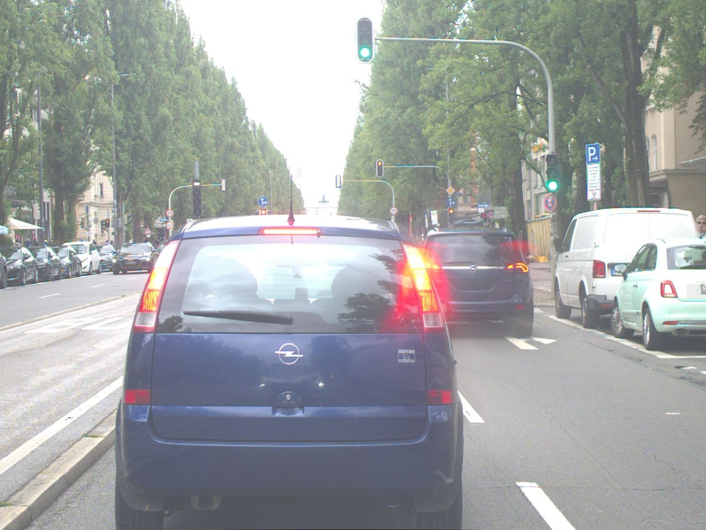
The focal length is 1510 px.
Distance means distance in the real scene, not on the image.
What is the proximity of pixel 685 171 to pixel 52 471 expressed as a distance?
66.9 meters

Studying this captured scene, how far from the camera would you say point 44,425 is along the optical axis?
37.1ft

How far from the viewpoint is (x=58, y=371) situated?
15727 millimetres

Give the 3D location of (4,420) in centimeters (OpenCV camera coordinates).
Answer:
(-270, 119, 1170)

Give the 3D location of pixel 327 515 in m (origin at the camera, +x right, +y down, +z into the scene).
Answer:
(-0.12, 1.12, 6.79)

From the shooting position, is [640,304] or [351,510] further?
[640,304]

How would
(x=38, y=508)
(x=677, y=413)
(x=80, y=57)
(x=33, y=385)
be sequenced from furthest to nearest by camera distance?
(x=80, y=57), (x=33, y=385), (x=677, y=413), (x=38, y=508)

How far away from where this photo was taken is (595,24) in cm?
4638

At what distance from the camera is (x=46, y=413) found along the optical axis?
39.9 ft

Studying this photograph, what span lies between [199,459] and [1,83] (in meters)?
59.4

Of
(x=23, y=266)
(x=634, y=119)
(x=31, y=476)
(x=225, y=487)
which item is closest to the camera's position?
(x=225, y=487)

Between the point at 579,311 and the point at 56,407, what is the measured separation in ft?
54.0

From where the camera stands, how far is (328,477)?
6.85 meters

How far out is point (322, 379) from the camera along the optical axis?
6800mm

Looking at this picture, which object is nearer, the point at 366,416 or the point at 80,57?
the point at 366,416

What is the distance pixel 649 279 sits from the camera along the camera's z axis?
2097 cm

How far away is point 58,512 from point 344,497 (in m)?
2.10

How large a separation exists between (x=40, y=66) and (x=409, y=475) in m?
75.4

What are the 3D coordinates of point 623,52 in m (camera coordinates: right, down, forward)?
(8.27, -6.47, 46.36)

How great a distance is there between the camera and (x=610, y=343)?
21.3 meters

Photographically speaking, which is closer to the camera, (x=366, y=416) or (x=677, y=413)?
(x=366, y=416)

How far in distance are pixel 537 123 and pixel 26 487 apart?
57.5 meters

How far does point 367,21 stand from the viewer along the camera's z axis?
3349cm
